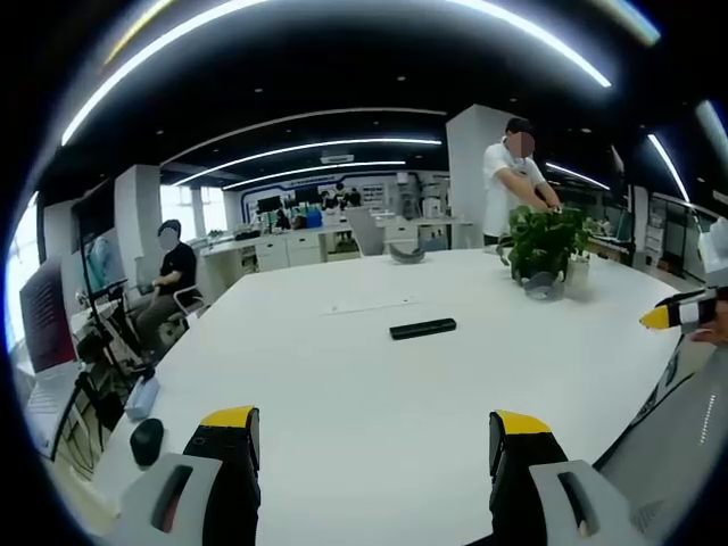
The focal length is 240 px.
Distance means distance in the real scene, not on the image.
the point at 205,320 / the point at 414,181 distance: 5.58 meters
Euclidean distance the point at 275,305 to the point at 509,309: 0.69 meters
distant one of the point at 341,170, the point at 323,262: the point at 341,170
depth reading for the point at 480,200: 2.71 meters
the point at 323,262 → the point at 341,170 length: 3.67 meters
